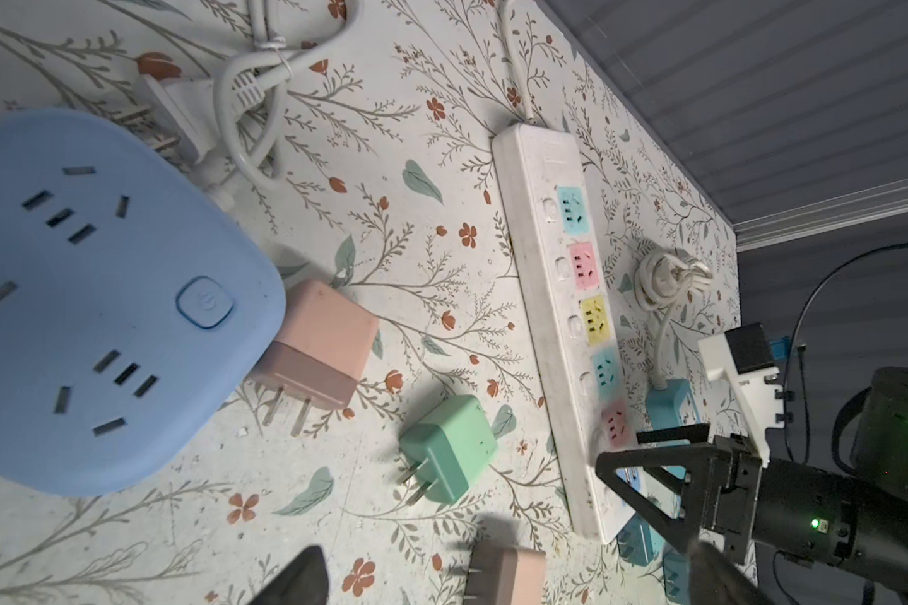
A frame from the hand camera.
Carrying the plug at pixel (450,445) to the button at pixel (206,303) means a horizontal move to the left in the frame.
Best lateral move for the gripper to clear the white power strip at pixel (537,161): left.
toward the white power strip, the camera-relative depth direction for the button: farther
